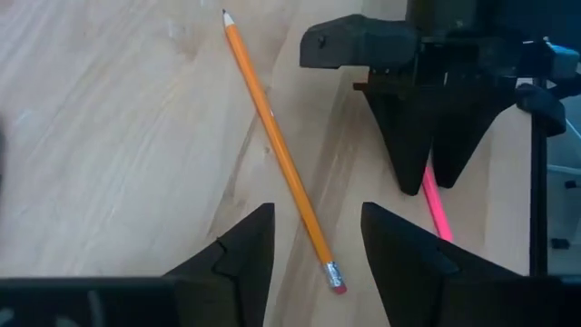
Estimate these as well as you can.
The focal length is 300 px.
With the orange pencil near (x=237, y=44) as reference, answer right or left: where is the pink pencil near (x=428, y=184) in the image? right
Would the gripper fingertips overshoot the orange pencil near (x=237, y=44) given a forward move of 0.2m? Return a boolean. True
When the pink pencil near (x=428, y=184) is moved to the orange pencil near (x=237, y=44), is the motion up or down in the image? up
